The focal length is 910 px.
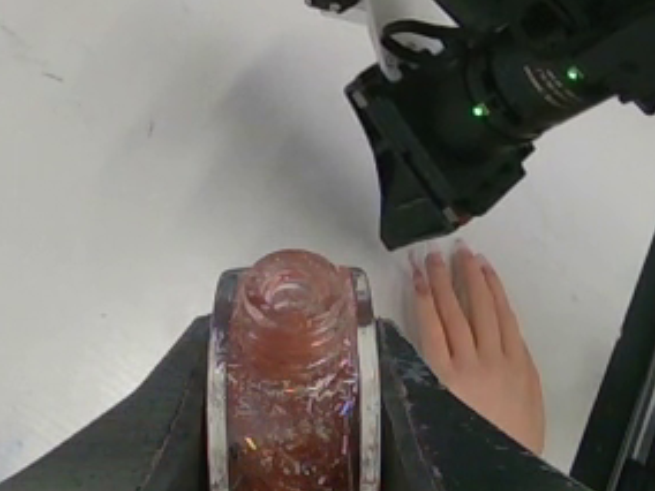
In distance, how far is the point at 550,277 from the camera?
636 millimetres

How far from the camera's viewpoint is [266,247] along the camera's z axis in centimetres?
56.6

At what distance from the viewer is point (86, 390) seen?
1.635ft

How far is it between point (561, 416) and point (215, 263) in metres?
0.249

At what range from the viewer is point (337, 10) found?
0.475 m

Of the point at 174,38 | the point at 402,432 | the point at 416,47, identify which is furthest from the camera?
the point at 174,38

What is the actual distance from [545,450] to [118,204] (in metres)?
0.313

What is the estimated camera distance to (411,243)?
21.49 inches

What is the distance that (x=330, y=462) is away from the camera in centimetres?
11.4

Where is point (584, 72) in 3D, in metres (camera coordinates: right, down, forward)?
(0.107, -0.072, 0.379)

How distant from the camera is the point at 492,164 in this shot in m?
0.482

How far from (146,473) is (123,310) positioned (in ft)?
1.470

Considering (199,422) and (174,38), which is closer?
(199,422)

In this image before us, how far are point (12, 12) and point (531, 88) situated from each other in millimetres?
334

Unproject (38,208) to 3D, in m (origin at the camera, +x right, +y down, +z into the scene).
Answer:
(-0.169, -0.022, 0.524)

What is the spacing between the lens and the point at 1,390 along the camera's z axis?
0.482 meters

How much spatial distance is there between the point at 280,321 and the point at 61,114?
0.469 meters

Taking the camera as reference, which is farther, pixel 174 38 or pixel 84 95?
pixel 174 38

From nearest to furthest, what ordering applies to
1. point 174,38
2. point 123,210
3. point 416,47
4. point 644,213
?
point 416,47 < point 123,210 < point 174,38 < point 644,213

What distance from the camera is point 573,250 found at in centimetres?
65.1

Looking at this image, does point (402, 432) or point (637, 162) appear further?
point (637, 162)

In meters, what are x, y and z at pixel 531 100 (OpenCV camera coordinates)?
(0.094, -0.067, 0.420)

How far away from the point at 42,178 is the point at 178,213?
0.083 meters
